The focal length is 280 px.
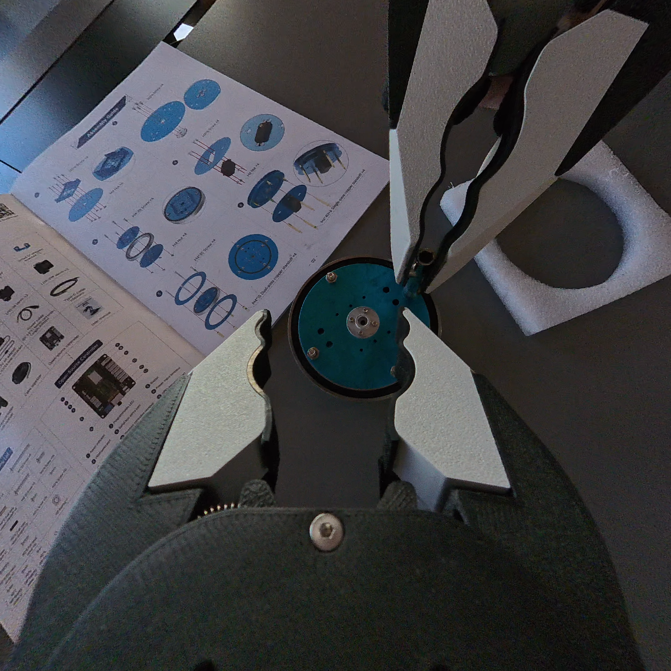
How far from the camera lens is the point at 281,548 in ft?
0.158

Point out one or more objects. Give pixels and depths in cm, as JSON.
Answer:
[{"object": "round blue plate", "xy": [337, 363], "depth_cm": 16.9}, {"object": "open printed manual", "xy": [181, 217], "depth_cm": 23.5}]

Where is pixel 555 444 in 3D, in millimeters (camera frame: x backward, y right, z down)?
(-171, 133, 66)

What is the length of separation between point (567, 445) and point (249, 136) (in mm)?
334

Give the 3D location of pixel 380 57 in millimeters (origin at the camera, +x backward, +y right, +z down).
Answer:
(-255, 40, -252)

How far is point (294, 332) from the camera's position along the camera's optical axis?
17.8cm

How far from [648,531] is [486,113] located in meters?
0.303

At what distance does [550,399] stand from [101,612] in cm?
21.7

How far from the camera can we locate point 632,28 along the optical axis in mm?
84

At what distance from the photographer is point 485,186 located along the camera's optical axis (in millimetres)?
109

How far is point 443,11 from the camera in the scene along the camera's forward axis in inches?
3.62

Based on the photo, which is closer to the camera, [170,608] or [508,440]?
[170,608]

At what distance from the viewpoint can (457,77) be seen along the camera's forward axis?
0.098 metres

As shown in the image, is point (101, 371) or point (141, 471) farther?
point (101, 371)

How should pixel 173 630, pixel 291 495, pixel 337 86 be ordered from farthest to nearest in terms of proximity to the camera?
pixel 337 86 > pixel 291 495 > pixel 173 630

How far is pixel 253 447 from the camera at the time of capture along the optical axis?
6.9 centimetres

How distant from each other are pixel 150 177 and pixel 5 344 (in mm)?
170

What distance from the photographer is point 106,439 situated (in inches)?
7.24
